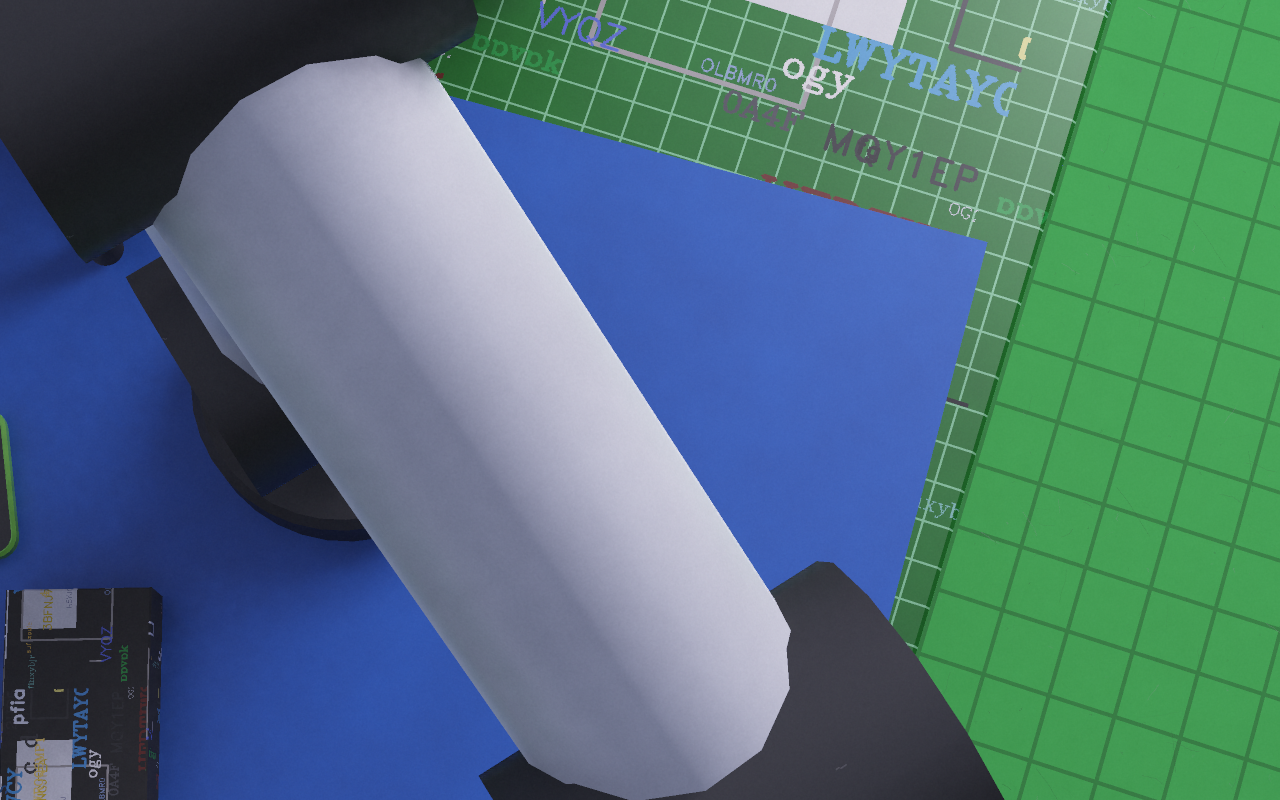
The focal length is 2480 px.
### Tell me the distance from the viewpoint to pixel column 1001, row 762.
approx. 185.1 centimetres

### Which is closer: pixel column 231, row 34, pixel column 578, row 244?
pixel column 231, row 34

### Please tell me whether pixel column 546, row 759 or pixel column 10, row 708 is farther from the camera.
pixel column 10, row 708

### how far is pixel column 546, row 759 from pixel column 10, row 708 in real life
approx. 48.5 centimetres

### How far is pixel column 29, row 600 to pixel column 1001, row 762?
approx. 96.6 centimetres

